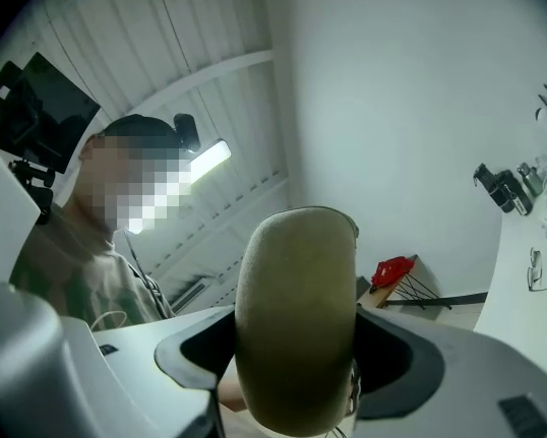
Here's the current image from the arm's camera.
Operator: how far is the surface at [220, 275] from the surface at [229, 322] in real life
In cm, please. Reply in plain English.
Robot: Roughly 407.6 cm in a straight line.
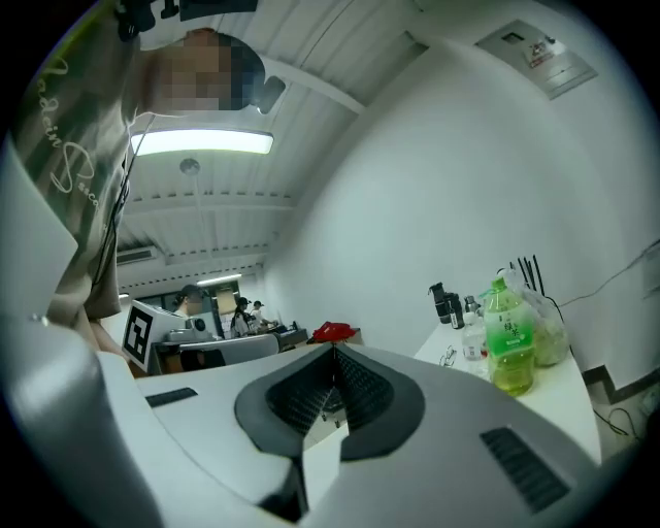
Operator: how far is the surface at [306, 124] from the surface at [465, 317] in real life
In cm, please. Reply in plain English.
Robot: Roughly 204.7 cm in a straight line.
